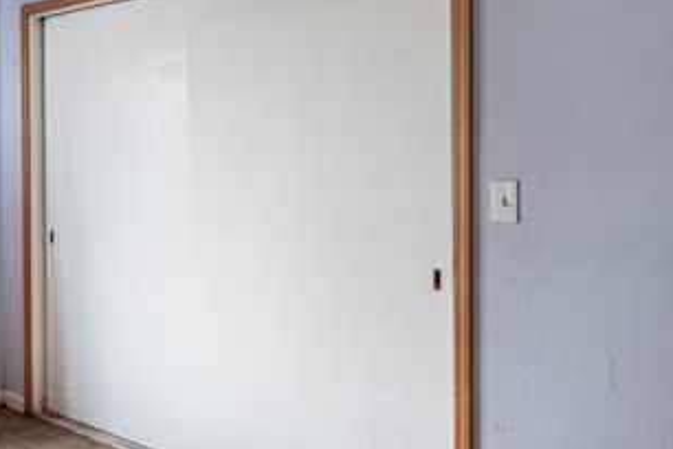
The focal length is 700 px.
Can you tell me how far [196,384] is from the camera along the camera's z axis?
2.85 m

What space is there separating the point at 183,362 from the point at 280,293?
0.68m

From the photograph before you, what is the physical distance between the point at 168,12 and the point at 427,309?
5.43 feet

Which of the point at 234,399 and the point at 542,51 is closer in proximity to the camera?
the point at 542,51

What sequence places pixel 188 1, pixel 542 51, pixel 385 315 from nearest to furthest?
pixel 542 51, pixel 385 315, pixel 188 1

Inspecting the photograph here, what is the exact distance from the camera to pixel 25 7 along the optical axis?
11.0 ft

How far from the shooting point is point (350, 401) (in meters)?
2.37

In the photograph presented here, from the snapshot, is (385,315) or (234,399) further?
(234,399)

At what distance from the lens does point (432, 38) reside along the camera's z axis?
81.7 inches

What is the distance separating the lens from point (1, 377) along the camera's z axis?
3648 mm

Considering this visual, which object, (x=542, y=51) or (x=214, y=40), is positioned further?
(x=214, y=40)

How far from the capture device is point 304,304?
2455mm

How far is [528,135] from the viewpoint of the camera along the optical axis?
6.30ft

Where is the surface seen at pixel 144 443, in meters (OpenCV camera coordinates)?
(-0.84, 0.95, 3.13)

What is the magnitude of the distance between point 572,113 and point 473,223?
0.42 m

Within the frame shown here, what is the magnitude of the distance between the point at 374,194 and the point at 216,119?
773mm

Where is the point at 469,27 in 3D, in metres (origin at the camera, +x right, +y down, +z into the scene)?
(0.38, -0.57, 1.98)

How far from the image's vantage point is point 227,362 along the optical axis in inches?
107

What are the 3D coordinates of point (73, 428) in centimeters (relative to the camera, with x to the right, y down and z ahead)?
(-124, 95, 336)

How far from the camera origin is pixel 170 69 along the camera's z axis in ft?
9.44

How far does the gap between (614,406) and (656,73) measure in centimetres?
86

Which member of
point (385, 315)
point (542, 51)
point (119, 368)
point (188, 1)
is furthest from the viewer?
point (119, 368)

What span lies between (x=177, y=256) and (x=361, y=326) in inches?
39.4
